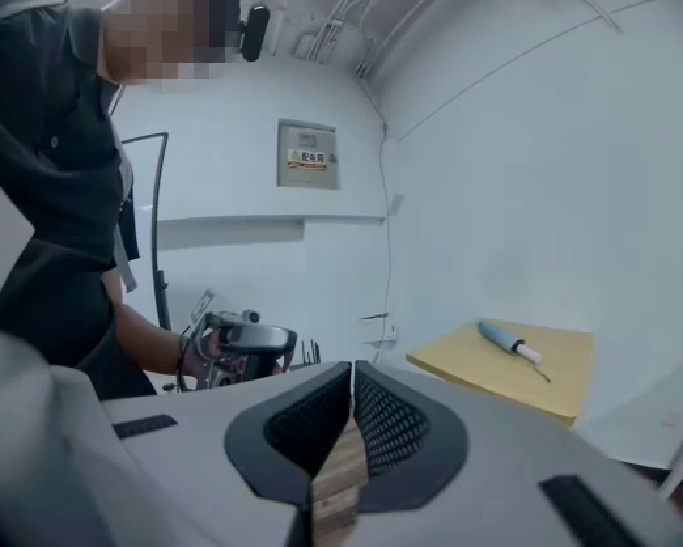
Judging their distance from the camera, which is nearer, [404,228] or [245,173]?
[245,173]

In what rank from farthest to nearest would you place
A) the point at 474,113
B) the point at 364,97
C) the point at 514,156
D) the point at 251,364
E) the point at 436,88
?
1. the point at 364,97
2. the point at 436,88
3. the point at 474,113
4. the point at 514,156
5. the point at 251,364

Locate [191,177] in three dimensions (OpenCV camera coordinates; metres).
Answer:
(-0.965, -0.598, 1.031)

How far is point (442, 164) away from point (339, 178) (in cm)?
74.5

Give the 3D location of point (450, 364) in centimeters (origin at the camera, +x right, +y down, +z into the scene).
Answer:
(36.8, 31.6, 58.7)

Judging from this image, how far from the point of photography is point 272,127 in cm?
120.6

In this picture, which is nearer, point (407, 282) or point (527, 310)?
point (527, 310)

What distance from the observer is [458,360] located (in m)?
0.598

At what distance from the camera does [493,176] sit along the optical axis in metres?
0.798

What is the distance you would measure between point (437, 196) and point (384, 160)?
0.624 meters

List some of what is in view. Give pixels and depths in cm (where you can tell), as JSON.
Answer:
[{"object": "umbrella", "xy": [509, 343], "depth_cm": 53.4}, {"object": "table", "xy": [554, 385]}]

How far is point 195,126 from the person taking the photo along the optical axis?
1.011 meters

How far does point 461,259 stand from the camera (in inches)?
41.92

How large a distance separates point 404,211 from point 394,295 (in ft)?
2.287

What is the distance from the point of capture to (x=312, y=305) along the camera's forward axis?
137.7 centimetres

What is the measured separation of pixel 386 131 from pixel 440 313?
1.616 metres

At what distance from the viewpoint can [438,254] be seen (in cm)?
121.9

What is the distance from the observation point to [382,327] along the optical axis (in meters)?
1.514
